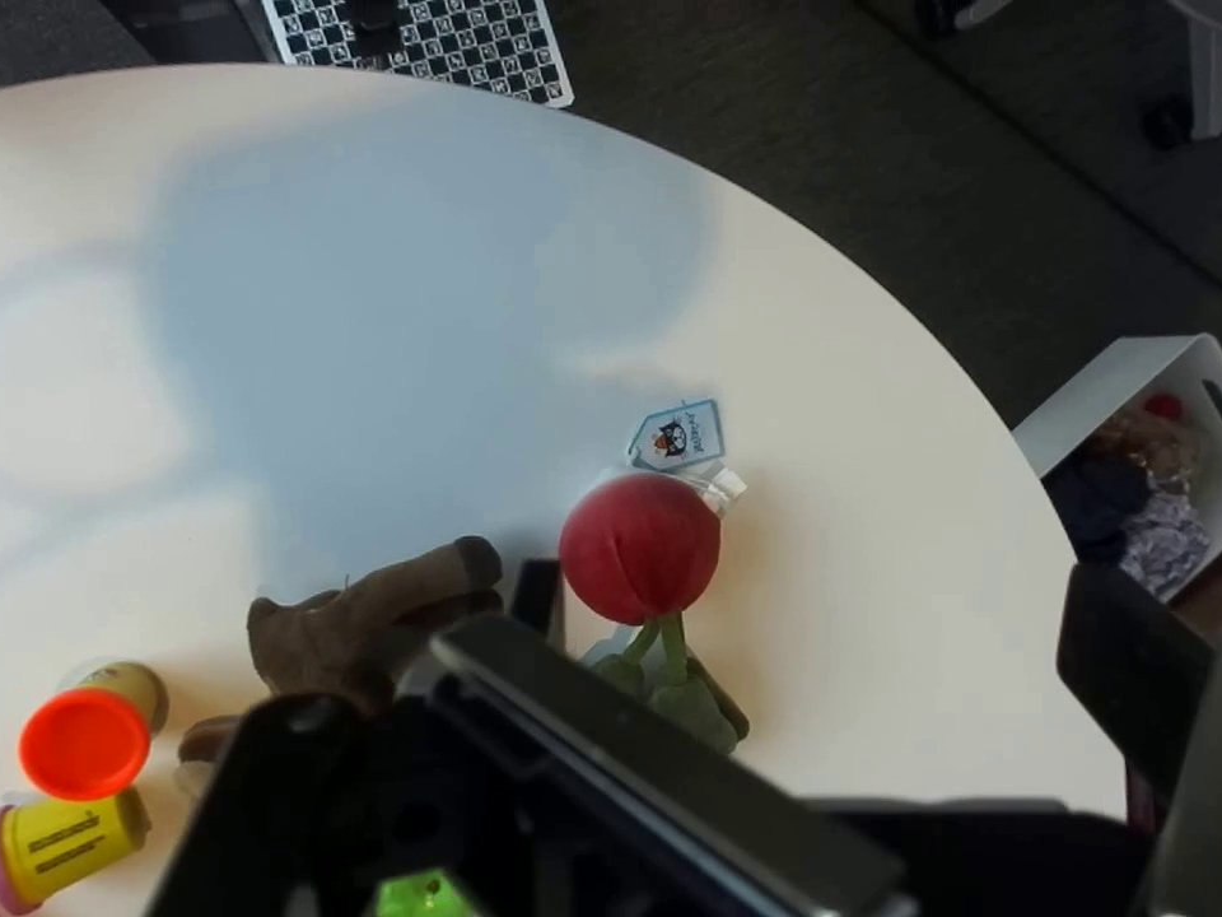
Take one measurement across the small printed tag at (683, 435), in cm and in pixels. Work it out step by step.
Actual size ≈ 5.2 cm
Edges: (627, 450), (721, 426)
Apparent size = √((721 − 627)² + (450 − 426)²) = 97 px
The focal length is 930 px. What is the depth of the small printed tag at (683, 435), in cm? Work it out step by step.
Distance = focal length × actual size / apparent size = 930 × 5.2 / 97 = 49.9 cm
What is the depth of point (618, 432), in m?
0.497
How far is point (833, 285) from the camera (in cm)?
48.9
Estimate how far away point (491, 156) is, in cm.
45.5
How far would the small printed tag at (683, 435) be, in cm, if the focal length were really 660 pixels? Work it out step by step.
Distance = focal length × actual size / apparent size = 660 × 5.2 / 97 = 35.4 cm
